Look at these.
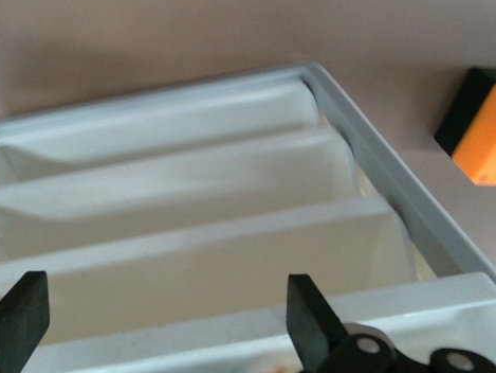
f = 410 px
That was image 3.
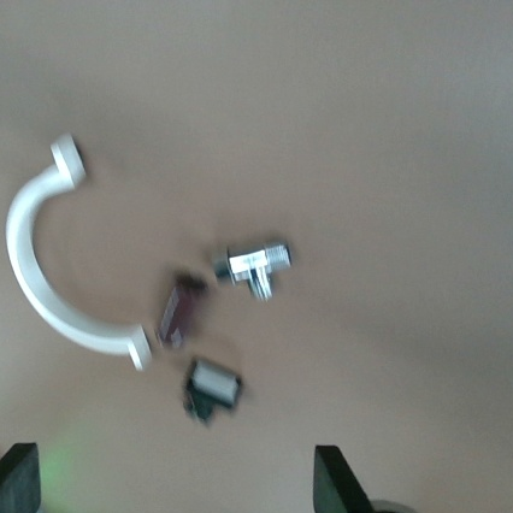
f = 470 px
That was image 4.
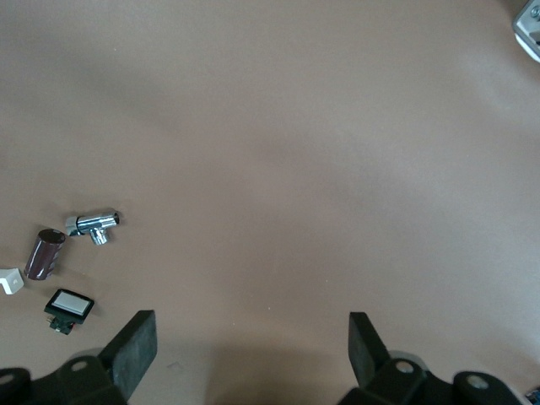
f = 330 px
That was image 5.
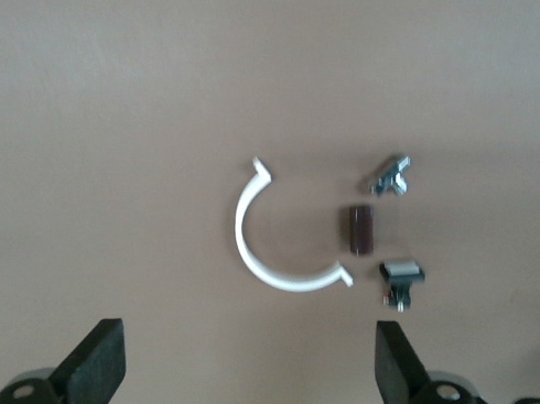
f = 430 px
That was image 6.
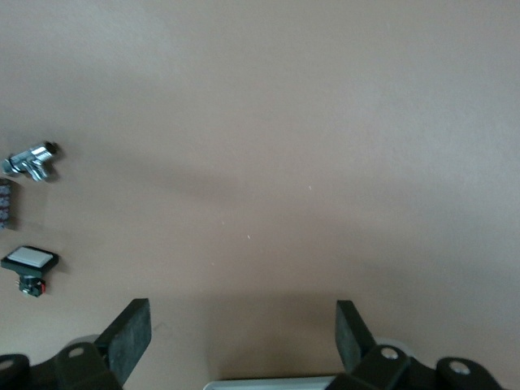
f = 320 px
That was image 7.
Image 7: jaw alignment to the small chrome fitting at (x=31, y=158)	left 25.0 centimetres, then up 9.0 centimetres
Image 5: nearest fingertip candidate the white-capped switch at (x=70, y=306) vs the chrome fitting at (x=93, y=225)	the chrome fitting
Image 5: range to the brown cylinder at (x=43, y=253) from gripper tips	35.6 centimetres
